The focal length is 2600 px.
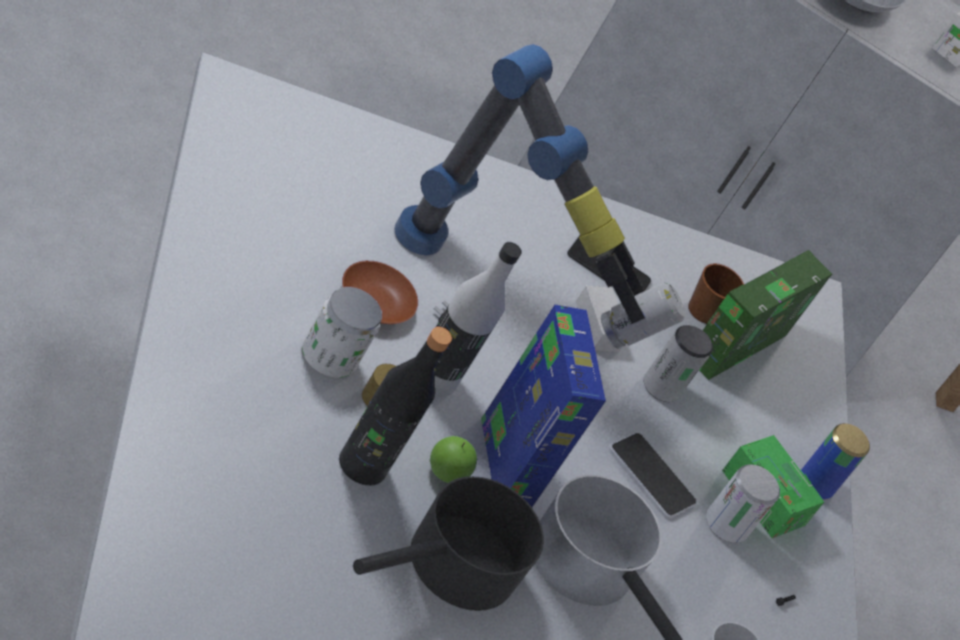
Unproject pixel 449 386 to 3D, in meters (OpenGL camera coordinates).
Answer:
(-0.046, -0.100, -3.927)

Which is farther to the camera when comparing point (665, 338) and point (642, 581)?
point (665, 338)

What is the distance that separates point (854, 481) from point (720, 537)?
1.58 metres

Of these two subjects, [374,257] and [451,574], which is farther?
[374,257]

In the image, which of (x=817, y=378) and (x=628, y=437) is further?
(x=817, y=378)

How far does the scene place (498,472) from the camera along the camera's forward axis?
12.638 ft

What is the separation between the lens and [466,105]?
5.79 meters

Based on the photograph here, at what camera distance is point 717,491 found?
4050 mm

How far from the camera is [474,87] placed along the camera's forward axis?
5.84m

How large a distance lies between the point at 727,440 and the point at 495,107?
26.34 inches

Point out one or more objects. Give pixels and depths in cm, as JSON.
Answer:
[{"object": "phone", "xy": [653, 475], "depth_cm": 400.4}, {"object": "bowl", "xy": [384, 289], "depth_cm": 403.8}]

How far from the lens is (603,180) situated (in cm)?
551.5

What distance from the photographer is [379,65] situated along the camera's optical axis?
575.9cm

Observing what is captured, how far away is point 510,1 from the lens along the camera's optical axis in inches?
240.14

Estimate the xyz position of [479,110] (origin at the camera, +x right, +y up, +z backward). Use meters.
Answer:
(-0.001, 0.317, -3.941)

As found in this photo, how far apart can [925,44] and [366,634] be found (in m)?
2.13

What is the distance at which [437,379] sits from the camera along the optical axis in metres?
3.91

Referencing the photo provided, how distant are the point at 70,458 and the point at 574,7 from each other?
202.9 cm
